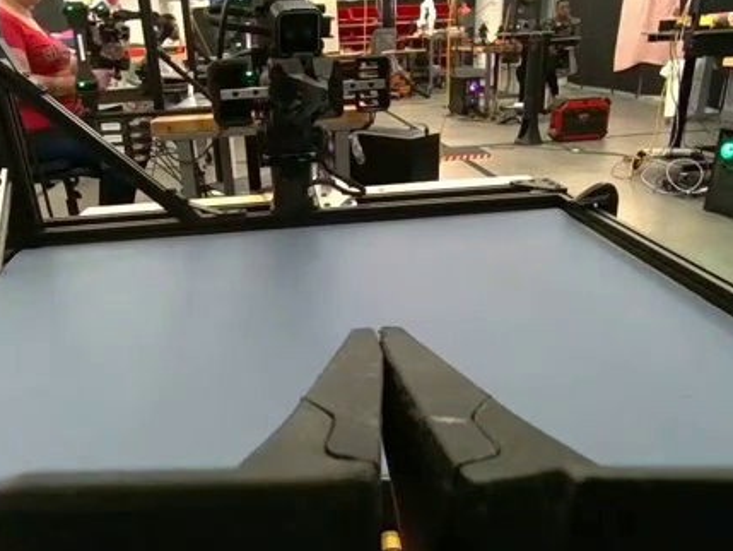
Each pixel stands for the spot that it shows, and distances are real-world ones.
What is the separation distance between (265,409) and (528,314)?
0.821 ft

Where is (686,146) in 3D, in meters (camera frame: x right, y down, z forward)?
(2.334, -0.949, 4.277)

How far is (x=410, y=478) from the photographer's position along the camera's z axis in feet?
0.26

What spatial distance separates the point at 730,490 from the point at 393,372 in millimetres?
53

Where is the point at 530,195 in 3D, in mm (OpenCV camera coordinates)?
(224, -110, 791)

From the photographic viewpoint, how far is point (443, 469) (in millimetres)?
66

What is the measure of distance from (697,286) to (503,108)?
5.34m

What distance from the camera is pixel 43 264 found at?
65.3cm

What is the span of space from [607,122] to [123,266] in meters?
5.43

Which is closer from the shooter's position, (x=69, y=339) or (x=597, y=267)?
(x=69, y=339)

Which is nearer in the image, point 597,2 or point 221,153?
point 221,153

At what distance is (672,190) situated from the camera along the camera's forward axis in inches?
148.80

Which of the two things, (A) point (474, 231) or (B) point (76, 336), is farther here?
(A) point (474, 231)

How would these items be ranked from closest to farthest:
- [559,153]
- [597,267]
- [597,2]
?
[597,267] → [559,153] → [597,2]

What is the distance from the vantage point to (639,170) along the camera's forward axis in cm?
417.7

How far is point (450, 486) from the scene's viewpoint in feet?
0.21

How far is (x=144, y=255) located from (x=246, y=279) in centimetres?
16.9

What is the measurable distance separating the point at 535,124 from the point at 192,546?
5597 mm

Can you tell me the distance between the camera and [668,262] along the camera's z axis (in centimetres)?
57.5

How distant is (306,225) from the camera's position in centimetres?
75.3

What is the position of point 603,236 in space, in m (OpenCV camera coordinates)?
(0.276, -0.045, 0.677)

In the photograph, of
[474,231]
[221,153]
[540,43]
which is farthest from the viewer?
[540,43]

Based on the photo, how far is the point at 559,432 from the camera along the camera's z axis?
14.10 inches
